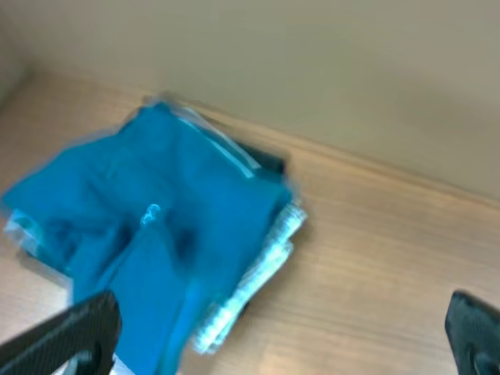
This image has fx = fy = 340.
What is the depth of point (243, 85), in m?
0.44
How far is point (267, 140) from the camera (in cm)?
52.1
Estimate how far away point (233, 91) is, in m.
0.45
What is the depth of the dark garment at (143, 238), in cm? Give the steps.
Actual size ≈ 21.9 cm
Edges: (73, 295), (242, 158)
Size in the image = sqrt((242 - 73)^2 + (295 - 158)^2) = 218 px
Distance from the camera = focal length * actual size / size in the image = 340 * 21.9 / 218 = 34.2 cm
